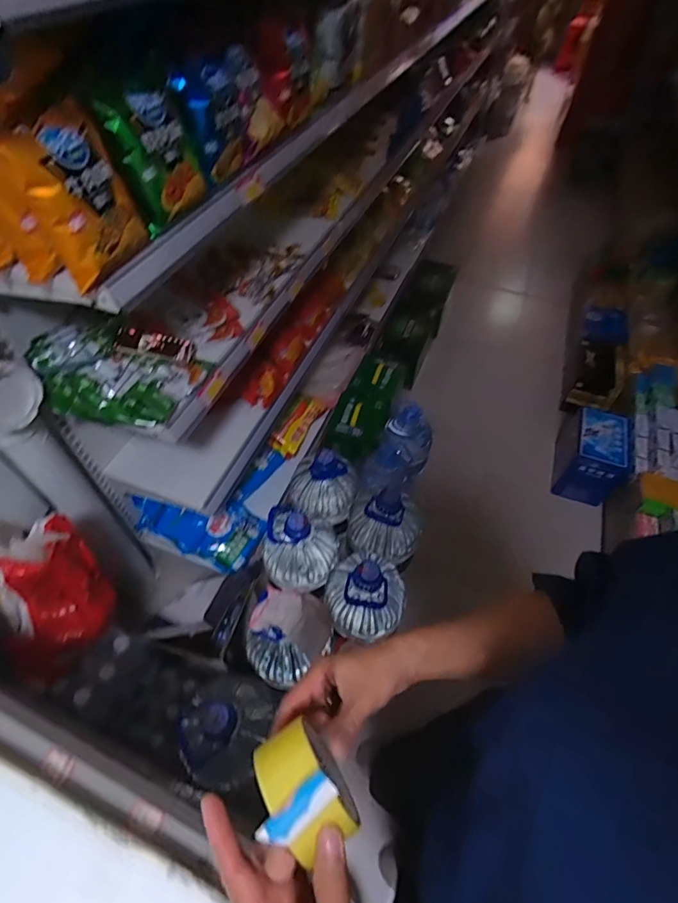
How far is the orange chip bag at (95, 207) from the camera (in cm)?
59.0
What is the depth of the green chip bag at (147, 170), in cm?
66.9
